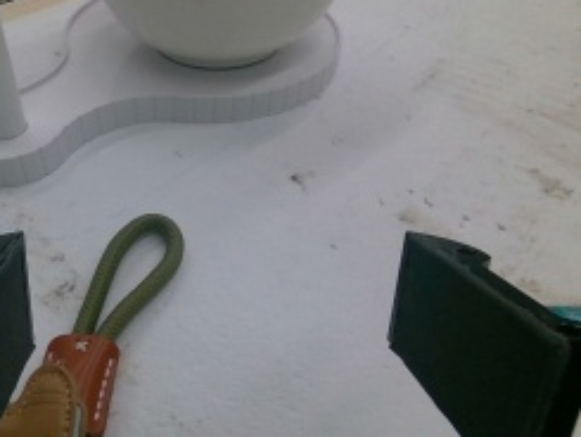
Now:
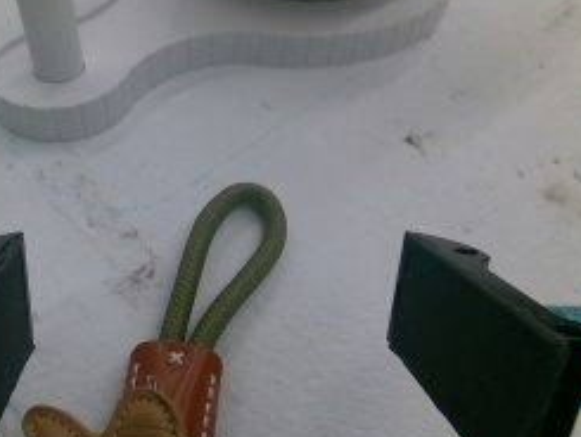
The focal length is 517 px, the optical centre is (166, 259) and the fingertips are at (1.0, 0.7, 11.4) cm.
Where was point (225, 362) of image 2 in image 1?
[124, 351]
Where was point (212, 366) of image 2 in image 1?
[111, 353]
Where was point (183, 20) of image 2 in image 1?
[112, 87]
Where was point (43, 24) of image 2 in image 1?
out of view
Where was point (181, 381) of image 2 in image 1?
[84, 363]
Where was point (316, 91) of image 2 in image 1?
[221, 141]
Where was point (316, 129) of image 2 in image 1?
[218, 171]
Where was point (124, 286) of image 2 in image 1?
[49, 298]
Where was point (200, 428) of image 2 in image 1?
[96, 399]
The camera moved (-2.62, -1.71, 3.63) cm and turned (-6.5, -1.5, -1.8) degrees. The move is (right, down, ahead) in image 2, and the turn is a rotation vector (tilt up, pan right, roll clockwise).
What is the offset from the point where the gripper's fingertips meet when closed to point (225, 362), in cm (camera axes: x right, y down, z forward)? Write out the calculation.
Same point in image 1: (124, 351)
Lens distortion: small
Corrected for the turn = (124, 351) rotated by (6.5, 1.5, 1.8) degrees = (136, 290)
Parallax in x = 136 - 225 = -89 px
Pixels from centre = 136 - 166 = -30 px
Depth = (focal length * move right - pixels from centre * move ahead) / parallax = (517 * (-2.62) - (-30) * 3.63) / (-89) = (-1354.54 - (-108.9)) / (-89) = -1245.64 / (-89) = 14.0 cm
Right of the camera = (x - centre x) * depth / focal length = (225 - 166) * 14.0 / 517 = 1.6 cm
Down from the camera = (y - centre y) * depth / focal length = (362 - 259) * 14.0 / 517 = 2.8 cm
From the fingertips = (right, down, depth) - fingertips = (1.6, 2.8, 14.0) - (1.0, 0.7, 11.4) = (0.6, 2.1, 2.6) cm
Between the fingers? no
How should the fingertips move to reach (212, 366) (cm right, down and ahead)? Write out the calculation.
Same point in image 1: (111, 353)
Lens distortion: small
Corrected for the turn = (111, 353) rotated by (6.5, 1.5, 1.8) degrees = (123, 292)
Parallax in x = 123 - 212 = -89 px
Pixels from centre = 123 - 166 = -43 px
Depth = (focal length * move right - pixels from centre * move ahead) / parallax = (517 * (-2.62) - (-43) * 3.63) / (-89) = (-1354.54 - (-156.09)) / (-89) = -1198.45 / (-89) = 13.5 cm
Right of the camera = (x - centre x) * depth / focal length = (212 - 166) * 13.5 / 517 = 1.2 cm
Down from the camera = (y - centre y) * depth / focal length = (366 - 259) * 13.5 / 517 = 2.8 cm
From the fingertips = (right, down, depth) - fingertips = (1.2, 2.8, 13.5) - (1.0, 0.7, 11.4) = (0.2, 2.1, 2.1) cm
Between the fingers? no
